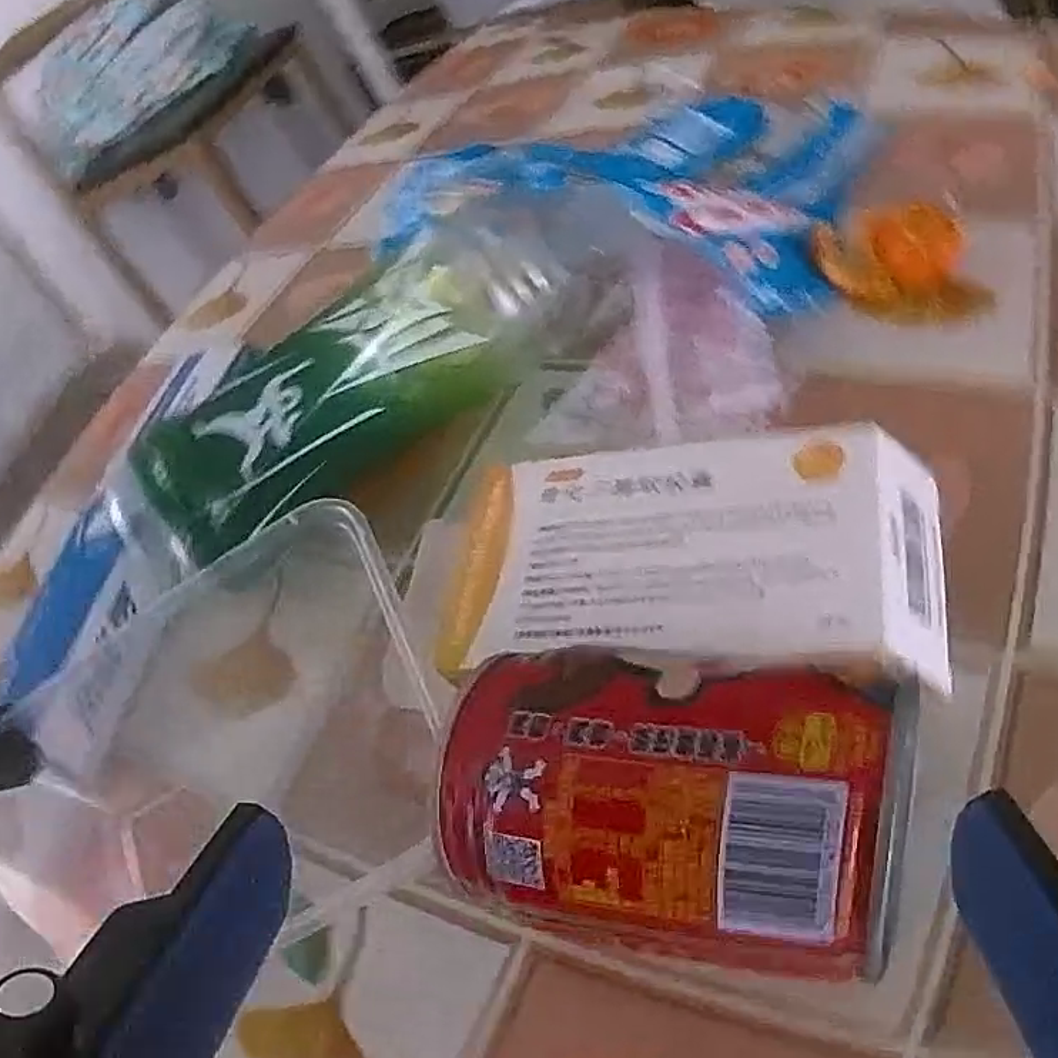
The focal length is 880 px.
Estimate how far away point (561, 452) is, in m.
0.306
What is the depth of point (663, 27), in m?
0.537
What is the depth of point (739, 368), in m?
0.251
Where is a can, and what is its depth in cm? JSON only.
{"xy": [675, 812], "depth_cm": 14.8}
